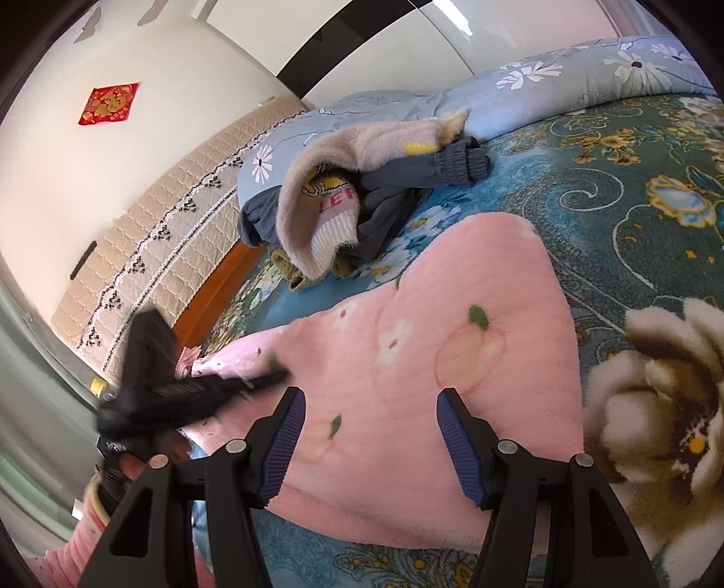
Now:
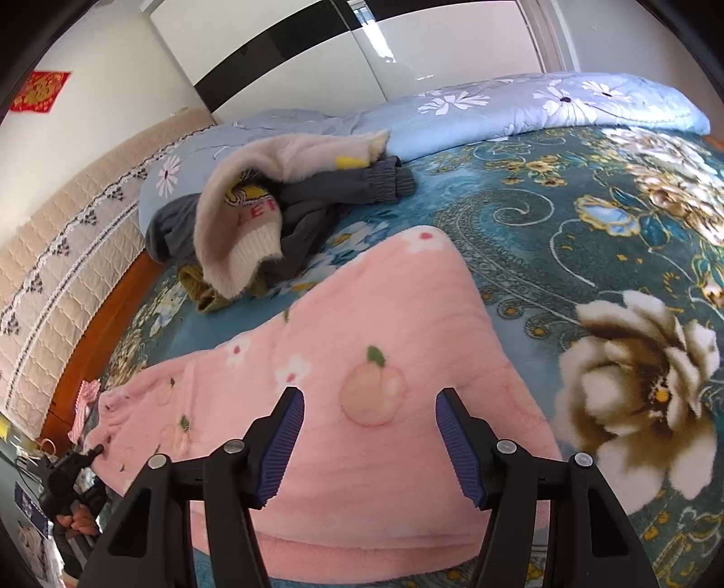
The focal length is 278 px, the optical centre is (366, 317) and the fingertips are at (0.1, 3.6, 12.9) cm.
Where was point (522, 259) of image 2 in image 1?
[580, 250]
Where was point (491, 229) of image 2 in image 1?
[555, 215]
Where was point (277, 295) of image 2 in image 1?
[358, 276]
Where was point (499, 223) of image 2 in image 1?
[564, 208]
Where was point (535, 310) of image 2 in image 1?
[580, 311]
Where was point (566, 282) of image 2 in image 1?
[622, 281]
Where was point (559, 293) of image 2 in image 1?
[612, 293]
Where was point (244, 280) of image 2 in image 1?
[325, 264]
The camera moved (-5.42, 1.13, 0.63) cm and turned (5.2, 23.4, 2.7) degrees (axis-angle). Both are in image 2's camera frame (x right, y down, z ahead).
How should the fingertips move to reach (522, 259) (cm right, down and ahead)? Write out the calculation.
Same point in image 1: (580, 250)
Lens distortion: too large to triangulate
Estimated depth ≈ 21.6 cm
Right of the camera ≈ 14.0 cm
Down from the camera ≈ -5.2 cm
From the fingertips = (right, down, depth) − fingertips = (14.0, -5.2, 21.6) − (0.1, 3.6, 12.9) = (13.9, -8.8, 8.7) cm
If I closed now, would that point be between the fingertips? no
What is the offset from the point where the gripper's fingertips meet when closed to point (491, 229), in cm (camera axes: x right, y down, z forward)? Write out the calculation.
Same point in image 1: (555, 215)
Lens distortion: too large to triangulate
Estimated depth ≈ 25.8 cm
Right of the camera ≈ 13.1 cm
Down from the camera ≈ -9.1 cm
From the fingertips = (right, down, depth) − fingertips = (13.1, -9.1, 25.8) − (0.1, 3.6, 12.9) = (13.0, -12.7, 12.9) cm
If I closed now, would that point be between the fingertips? no
